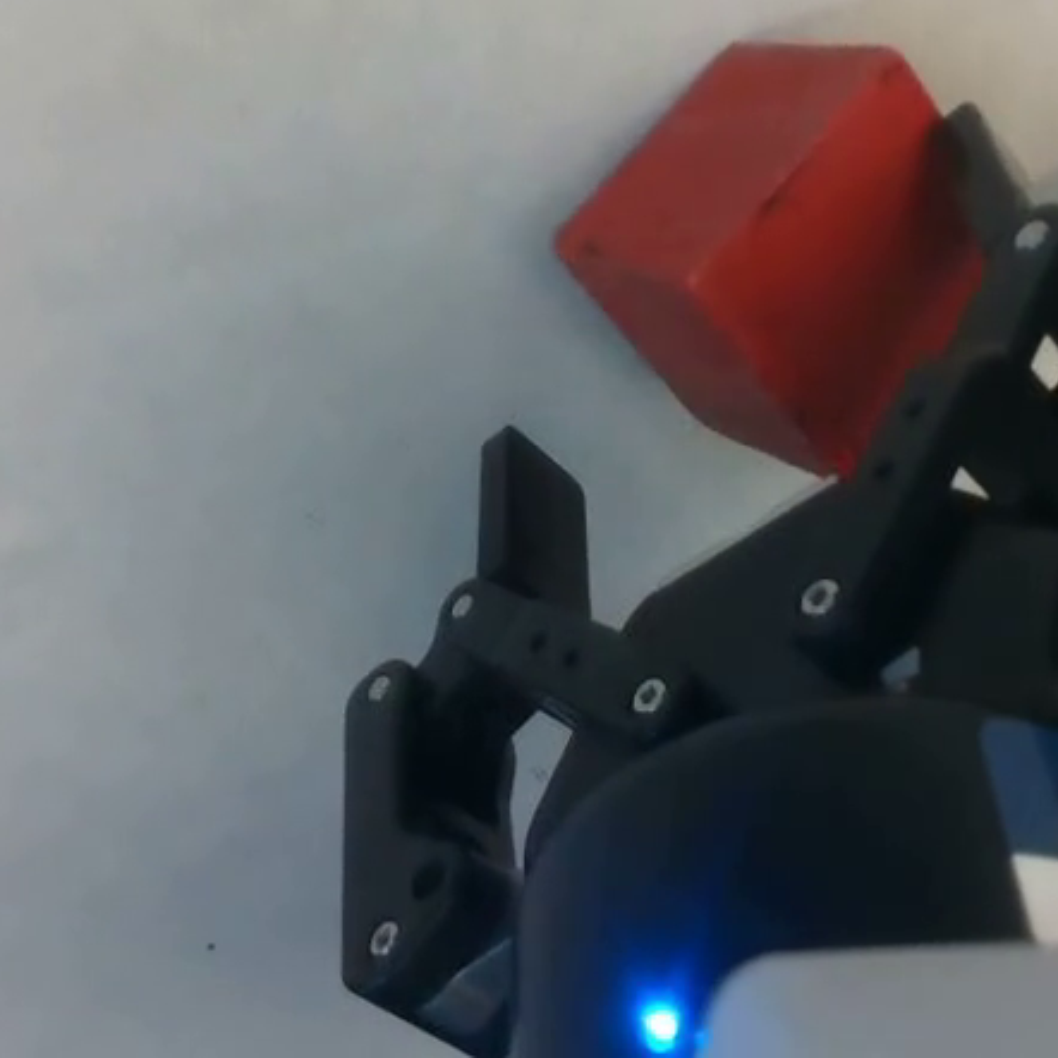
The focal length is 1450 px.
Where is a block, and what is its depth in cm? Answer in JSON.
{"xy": [781, 250], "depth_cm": 22.2}
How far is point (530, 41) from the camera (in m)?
0.26
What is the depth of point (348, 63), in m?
0.26
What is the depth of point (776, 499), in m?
0.32
